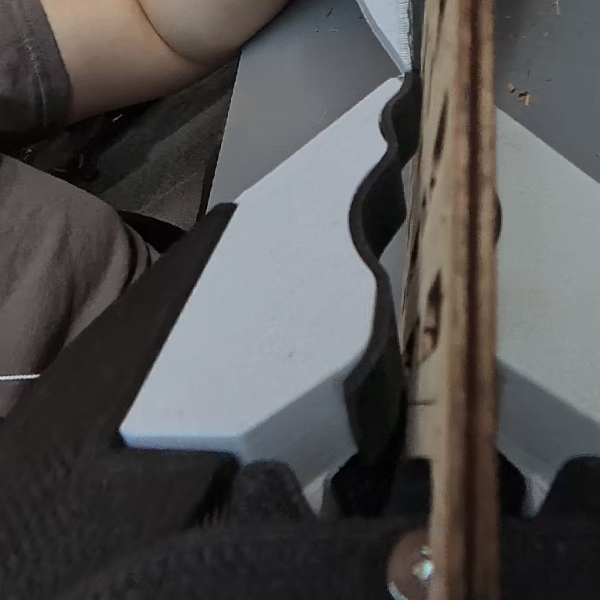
Operator: Find the distance between the spot at pixel (511, 436) and the camera. Roughly is fine. Say it as you would aloud.
Robot: seven centimetres
Operator: Please compute the straight-line distance between the spot at pixel (120, 323) and the spot at pixel (140, 21). Roughly is fine. Say it as you would aloud.
Robot: thirty-eight centimetres
Operator: Do you think the spot at pixel (120, 323) or the spot at pixel (496, 30) is closer to the camera?
Robot: the spot at pixel (120, 323)
Operator: Is the spot at pixel (140, 21) farther from the camera than the spot at pixel (381, 422), or is it the other way around?
Robot: the spot at pixel (140, 21)
Operator: Estimate depth: the spot at pixel (545, 417). Roughly is fine. Say it as you would aloud.
Robot: seven centimetres
Operator: How far is the spot at pixel (503, 161) from where the picture was taken? Roughly is fine. Say it as you would aloud.
Robot: ten centimetres
